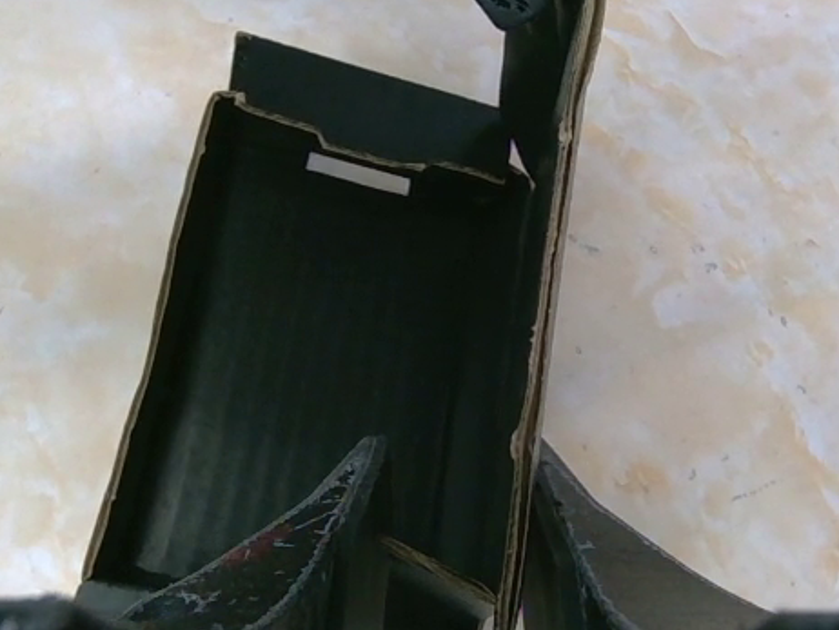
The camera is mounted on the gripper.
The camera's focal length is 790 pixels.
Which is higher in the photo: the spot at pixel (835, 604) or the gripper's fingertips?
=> the gripper's fingertips
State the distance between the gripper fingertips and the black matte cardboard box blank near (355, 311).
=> 64 mm
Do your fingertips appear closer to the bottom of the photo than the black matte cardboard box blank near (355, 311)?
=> yes
